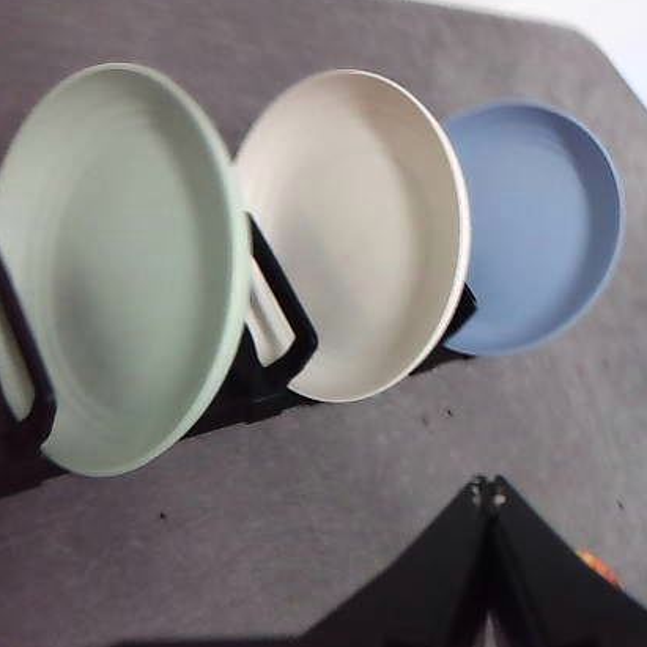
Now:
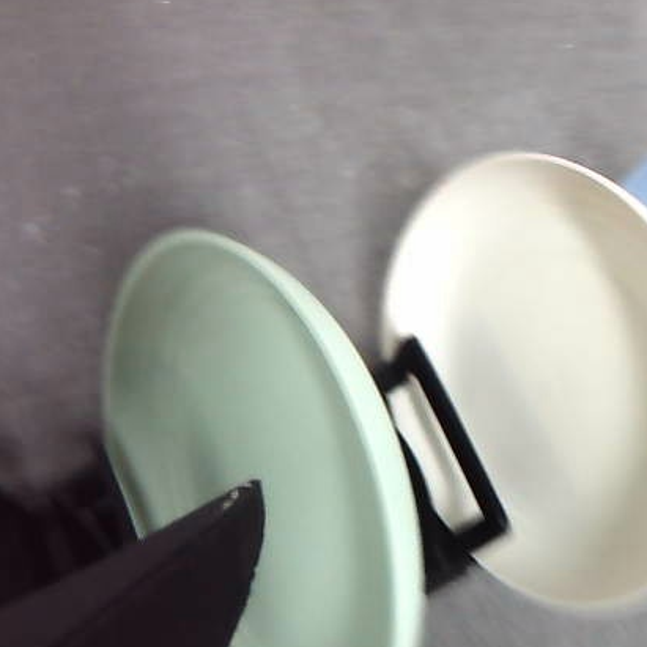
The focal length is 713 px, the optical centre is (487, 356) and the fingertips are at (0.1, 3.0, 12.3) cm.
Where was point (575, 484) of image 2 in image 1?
[367, 319]
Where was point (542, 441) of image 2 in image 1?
[344, 293]
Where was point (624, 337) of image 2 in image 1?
[406, 207]
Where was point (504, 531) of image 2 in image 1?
[314, 348]
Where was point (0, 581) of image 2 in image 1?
out of view
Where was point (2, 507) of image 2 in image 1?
out of view
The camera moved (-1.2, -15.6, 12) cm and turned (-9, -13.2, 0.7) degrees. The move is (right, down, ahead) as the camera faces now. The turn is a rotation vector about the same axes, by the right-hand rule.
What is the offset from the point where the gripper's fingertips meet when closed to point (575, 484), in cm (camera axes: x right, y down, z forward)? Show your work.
Same point in image 1: (367, 319)
Lens distortion: small
Corrected for the turn = (367, 319) rotated by (9, 13.2, -0.7) degrees = (531, 206)
Parallax in y = 206 - 484 = -278 px
Pixels from centre = 206 - 356 = -150 px
Depth = (focal length * move down - pixels from centre * move ahead) / parallax = (713 * (-15.6) - (-150) * 12) / (-278) = (-11122.8 - (-1800)) / (-278) = -9322.8 / (-278) = 33.5 cm
Right of the camera = (x - centre x) * depth / focal length = (575 - 487) * 33.5 / 713 = 4.1 cm
Down from the camera = (y - centre y) * depth / focal length = (484 - 356) * 33.5 / 713 = 6.0 cm
From the fingertips = (right, down, depth) - fingertips = (4.1, 6.0, 33.5) - (0.1, 3.0, 12.3) = (4.0, 3.0, 21.2) cm
Between the fingers? no
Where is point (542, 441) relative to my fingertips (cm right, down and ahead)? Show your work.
Same point in image 1: (344, 293)
Lens distortion: small
Corrected for the turn = (344, 293) rotated by (9, 13.2, -0.7) degrees = (507, 180)
Parallax in y = 180 - 441 = -261 px
Pixels from centre = 180 - 356 = -176 px
Depth = (focal length * move down - pixels from centre * move ahead) / parallax = (713 * (-15.6) - (-176) * 12) / (-261) = (-11122.8 - (-2112)) / (-261) = -9010.8 / (-261) = 34.5 cm
Right of the camera = (x - centre x) * depth / focal length = (542 - 487) * 34.5 / 713 = 2.7 cm
Down from the camera = (y - centre y) * depth / focal length = (441 - 356) * 34.5 / 713 = 4.1 cm
From the fingertips = (right, down, depth) - fingertips = (2.7, 4.1, 34.5) - (0.1, 3.0, 12.3) = (2.6, 1.1, 22.2) cm
Between the fingers? no
